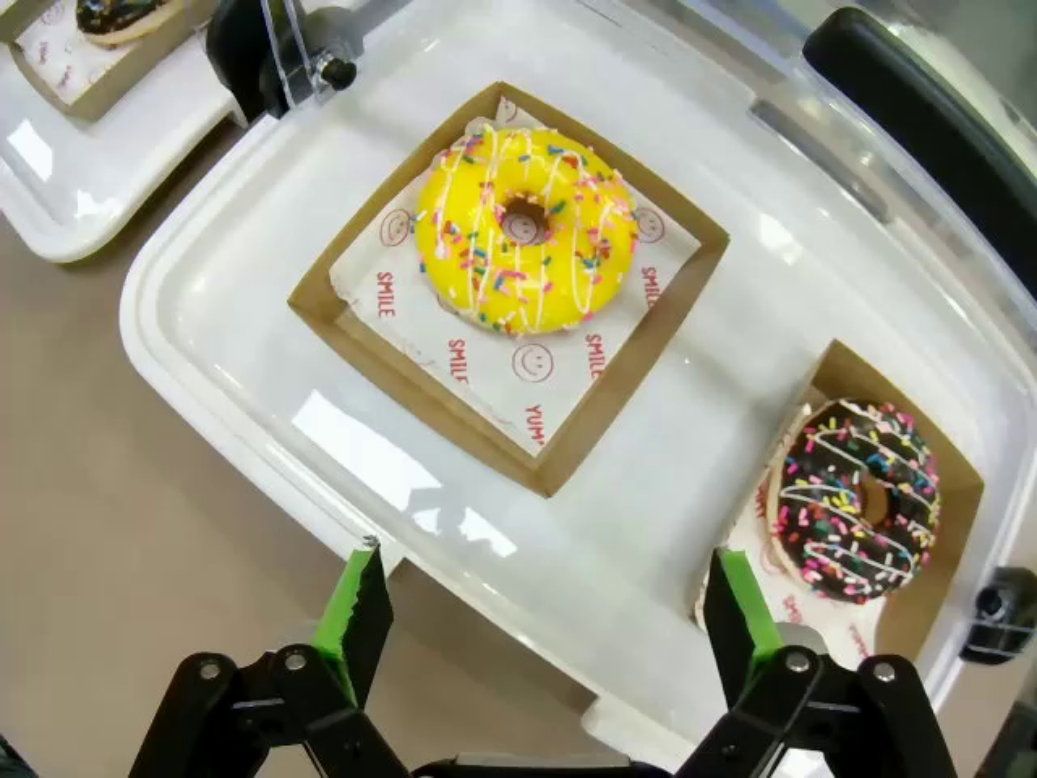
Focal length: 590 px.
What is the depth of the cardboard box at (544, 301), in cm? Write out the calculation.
Real span ~ 13.5 cm
Opposite edges: (386, 180), (642, 376)
Apparent span = sqrt((642 - 386)**2 + (376 - 180)**2) = 322 px
Distance = focal length * real span / apparent span = 590 * 13.5 / 322 = 24.7 cm
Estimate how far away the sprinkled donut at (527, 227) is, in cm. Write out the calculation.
Real span ~ 8.9 cm
Opposite edges: (430, 180), (620, 283)
Apparent span = sqrt((620 - 430)**2 + (283 - 180)**2) = 216 px
Distance = focal length * real span / apparent span = 590 * 8.9 / 216 = 24.3 cm
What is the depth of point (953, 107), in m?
0.07
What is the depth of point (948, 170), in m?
0.07
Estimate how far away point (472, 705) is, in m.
0.23
